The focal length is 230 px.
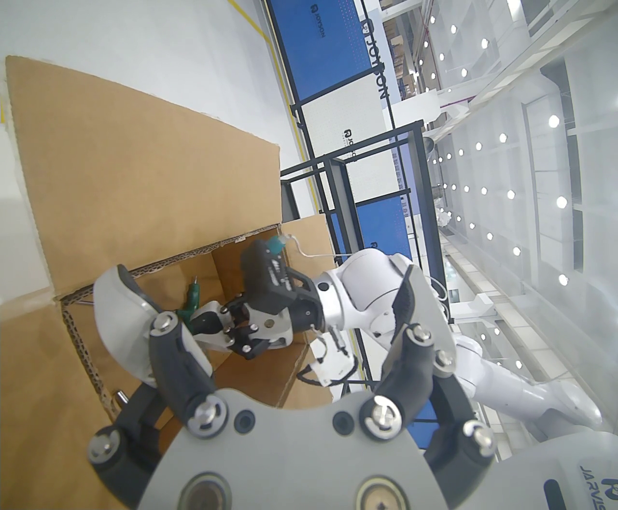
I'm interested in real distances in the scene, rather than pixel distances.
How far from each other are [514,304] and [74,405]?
6.510m

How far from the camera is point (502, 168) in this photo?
4.476 metres

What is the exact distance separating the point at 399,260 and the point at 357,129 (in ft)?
9.560

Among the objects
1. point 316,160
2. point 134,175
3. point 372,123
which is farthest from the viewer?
point 372,123

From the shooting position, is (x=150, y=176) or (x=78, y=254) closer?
(x=78, y=254)

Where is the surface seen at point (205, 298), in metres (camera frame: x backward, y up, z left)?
(-0.411, -0.070, 0.160)

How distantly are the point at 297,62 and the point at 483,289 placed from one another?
5675mm

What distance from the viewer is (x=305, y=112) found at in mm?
2862

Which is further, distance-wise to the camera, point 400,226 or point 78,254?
point 400,226

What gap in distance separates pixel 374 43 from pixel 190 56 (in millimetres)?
2075

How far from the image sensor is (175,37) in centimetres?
127.9

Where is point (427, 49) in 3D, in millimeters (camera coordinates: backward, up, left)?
(-4369, 4248, -2678)

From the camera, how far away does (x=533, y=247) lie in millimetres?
4172

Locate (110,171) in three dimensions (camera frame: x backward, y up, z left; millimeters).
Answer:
(-130, 52, 109)

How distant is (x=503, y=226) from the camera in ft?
15.548

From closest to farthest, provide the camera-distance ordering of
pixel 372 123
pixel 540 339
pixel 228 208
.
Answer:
pixel 228 208
pixel 372 123
pixel 540 339

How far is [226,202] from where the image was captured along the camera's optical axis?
234 millimetres

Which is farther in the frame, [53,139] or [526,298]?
[526,298]

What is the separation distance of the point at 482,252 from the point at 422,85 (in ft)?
13.168

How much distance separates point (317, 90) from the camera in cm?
272.4

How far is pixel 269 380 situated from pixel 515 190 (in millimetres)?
6113

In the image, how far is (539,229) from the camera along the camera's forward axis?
399.1cm

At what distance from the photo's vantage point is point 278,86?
2608 mm
